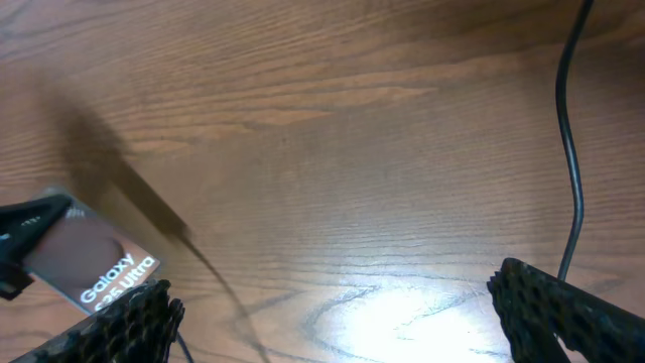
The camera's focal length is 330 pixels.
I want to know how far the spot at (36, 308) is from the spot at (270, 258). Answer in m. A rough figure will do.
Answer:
0.42
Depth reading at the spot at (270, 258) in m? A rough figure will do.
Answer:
0.36
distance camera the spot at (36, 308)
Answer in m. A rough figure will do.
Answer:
0.50
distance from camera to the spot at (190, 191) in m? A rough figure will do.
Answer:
0.40
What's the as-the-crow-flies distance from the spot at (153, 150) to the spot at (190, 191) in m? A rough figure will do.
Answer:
0.08
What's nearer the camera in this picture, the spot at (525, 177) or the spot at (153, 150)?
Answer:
spot at (525, 177)
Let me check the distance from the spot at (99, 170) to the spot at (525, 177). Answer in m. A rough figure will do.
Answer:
0.51
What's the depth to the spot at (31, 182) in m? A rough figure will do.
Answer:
0.50
